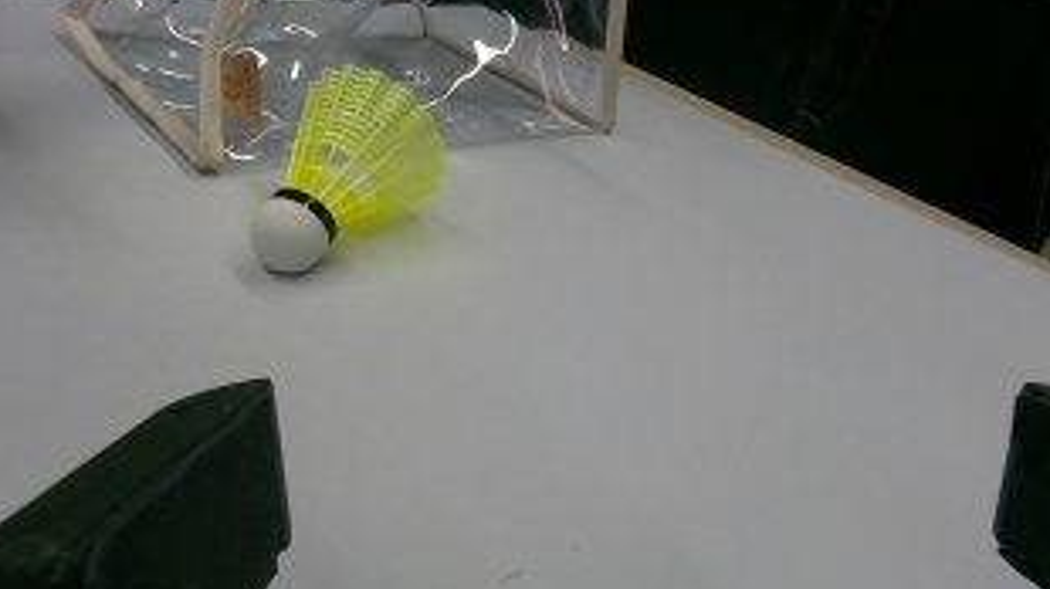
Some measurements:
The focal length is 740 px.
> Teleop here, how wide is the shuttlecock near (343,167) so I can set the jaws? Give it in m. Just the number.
0.047
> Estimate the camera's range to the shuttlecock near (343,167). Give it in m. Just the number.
0.274
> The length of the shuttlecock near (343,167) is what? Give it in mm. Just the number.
72
